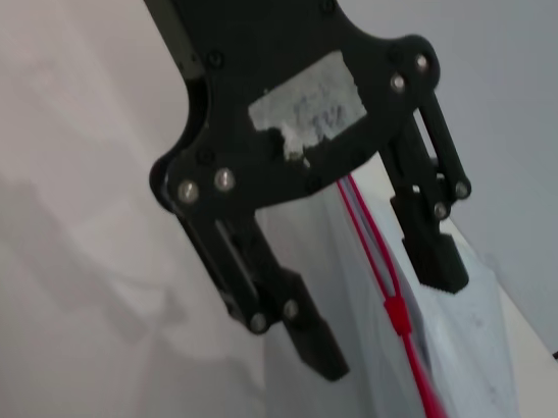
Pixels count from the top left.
### The spot at (66, 112) or the spot at (69, 6): which one is farther away from the camera?
spot at (69, 6)

### In terms of distance to the camera, which is greater: the spot at (130, 154) or the spot at (530, 178)?
spot at (530, 178)

### Distance of the spot at (63, 319) from the lens? Give it in centimetres.
25.8

### Is the spot at (1, 144) less than 10 centimeters away from where the picture was taken? Yes or no?
no

### what depth is the spot at (81, 386) at
Give it in centimetres.
24.6

### How far do you reckon the spot at (130, 154) is from the spot at (81, 386)? Give it in centimetres.
12.8

